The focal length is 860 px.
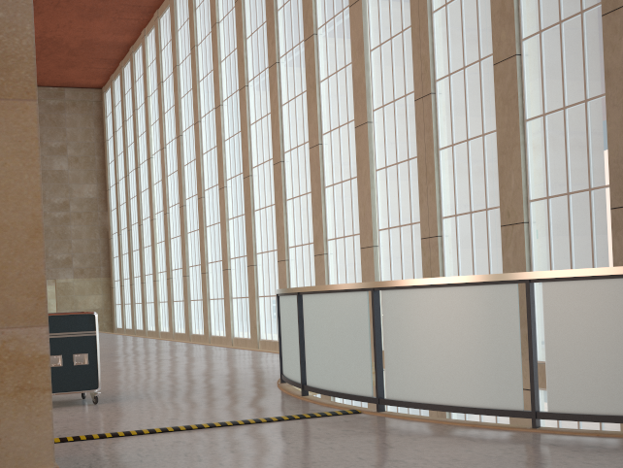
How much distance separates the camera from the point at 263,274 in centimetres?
3291

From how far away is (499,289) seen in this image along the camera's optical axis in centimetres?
1003

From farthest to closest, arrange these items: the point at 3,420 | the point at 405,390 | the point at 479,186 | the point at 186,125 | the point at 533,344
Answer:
1. the point at 186,125
2. the point at 479,186
3. the point at 405,390
4. the point at 533,344
5. the point at 3,420

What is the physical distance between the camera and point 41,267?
25.2ft

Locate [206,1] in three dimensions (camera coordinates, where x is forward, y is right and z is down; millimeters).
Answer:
(38977, -4724, -10314)

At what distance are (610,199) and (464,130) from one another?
204 inches

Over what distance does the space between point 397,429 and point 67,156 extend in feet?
179

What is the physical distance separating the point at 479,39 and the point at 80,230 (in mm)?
45664

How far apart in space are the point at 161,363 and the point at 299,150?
9999 millimetres

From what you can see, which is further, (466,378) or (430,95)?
(430,95)

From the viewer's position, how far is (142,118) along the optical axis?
5123 centimetres

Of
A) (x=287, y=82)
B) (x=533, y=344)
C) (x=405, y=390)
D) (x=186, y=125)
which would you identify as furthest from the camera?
(x=186, y=125)

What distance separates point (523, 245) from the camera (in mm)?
18381

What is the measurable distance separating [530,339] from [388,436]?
75.2 inches

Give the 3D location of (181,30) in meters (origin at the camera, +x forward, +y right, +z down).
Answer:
(42.74, -6.39, -9.94)

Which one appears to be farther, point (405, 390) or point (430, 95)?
point (430, 95)

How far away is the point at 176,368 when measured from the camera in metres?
20.8

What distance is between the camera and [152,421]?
1146 cm

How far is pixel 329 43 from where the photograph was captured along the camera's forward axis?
27292mm

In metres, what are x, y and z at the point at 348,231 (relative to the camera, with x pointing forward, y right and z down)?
(26.20, 1.12, -0.06)

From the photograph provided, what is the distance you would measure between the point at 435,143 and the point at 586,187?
5328 mm

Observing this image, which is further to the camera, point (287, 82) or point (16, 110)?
point (287, 82)

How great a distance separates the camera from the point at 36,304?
7.65 meters
